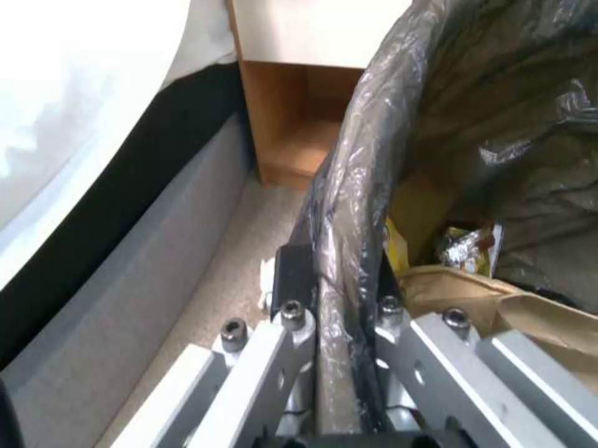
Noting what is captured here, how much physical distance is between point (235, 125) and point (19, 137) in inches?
18.01

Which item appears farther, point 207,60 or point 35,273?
point 207,60

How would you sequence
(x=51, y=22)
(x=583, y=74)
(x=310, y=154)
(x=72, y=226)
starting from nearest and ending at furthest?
1. (x=583, y=74)
2. (x=51, y=22)
3. (x=72, y=226)
4. (x=310, y=154)

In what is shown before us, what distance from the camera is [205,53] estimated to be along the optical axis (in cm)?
56.9

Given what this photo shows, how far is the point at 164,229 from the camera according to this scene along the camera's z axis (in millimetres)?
598

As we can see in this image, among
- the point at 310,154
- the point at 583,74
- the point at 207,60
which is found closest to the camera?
the point at 583,74

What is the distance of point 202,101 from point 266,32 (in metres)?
0.172

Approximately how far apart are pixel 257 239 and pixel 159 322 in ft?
0.916

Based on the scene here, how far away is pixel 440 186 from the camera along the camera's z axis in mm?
220

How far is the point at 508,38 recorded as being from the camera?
0.152m

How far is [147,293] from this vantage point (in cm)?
58.3

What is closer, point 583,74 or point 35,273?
point 583,74

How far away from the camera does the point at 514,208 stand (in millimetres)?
220

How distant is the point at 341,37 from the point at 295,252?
1.746 ft

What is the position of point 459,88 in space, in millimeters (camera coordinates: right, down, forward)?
(91, -58, 169)

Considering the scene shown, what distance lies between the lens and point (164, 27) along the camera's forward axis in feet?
1.423

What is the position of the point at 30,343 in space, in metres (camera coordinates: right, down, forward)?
(-0.368, 0.122, 0.416)

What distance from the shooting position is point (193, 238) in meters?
0.672

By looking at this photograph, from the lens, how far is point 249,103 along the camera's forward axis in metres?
0.732

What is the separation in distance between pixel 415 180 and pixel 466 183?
38 millimetres

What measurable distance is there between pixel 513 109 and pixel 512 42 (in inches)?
1.54

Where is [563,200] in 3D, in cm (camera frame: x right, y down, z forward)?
(18.1, -1.3, 20.4)
